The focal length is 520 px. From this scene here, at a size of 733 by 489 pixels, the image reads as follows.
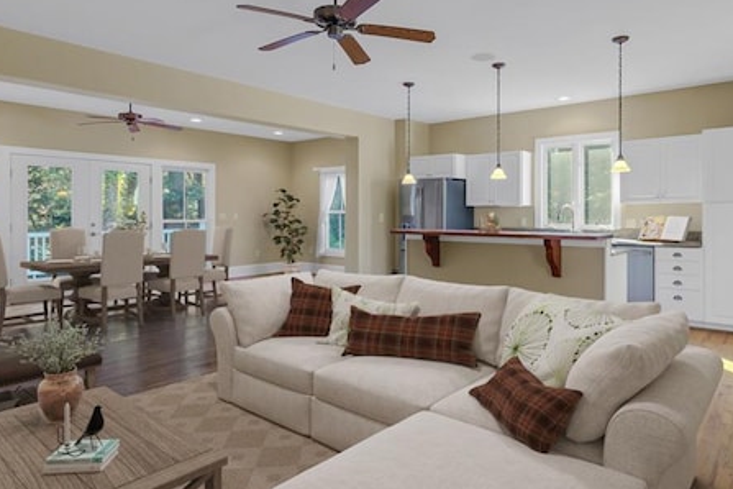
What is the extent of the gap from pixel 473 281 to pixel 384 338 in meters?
2.12

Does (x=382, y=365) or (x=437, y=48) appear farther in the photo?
(x=437, y=48)

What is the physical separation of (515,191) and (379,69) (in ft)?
8.91

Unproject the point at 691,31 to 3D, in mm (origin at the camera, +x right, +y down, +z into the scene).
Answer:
(2548, -1664, 3887)

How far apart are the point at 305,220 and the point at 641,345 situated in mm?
9011

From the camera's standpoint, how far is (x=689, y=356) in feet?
6.81

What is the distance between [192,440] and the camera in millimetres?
1975

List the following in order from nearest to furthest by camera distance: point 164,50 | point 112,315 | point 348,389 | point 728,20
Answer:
1. point 348,389
2. point 728,20
3. point 164,50
4. point 112,315

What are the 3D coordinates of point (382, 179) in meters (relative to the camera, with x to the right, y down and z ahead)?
(0.25, -0.94, 7.53)

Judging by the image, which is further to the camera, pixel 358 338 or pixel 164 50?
pixel 164 50

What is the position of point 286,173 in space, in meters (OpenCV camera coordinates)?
(-1.59, -1.45, 10.59)

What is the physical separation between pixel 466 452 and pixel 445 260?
130 inches

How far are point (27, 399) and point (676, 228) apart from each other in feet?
19.3

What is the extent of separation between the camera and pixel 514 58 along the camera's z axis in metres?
4.64

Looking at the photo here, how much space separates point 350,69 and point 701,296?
14.0 feet

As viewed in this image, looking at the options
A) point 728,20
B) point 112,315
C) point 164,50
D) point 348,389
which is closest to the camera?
point 348,389

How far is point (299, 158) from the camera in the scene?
10.5 meters

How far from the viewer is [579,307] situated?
2.30 m

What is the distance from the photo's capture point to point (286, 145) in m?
10.5

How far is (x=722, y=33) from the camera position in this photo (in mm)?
3914

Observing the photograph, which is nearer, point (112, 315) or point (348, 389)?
point (348, 389)

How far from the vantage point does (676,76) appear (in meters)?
5.12

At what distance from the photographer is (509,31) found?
400 centimetres
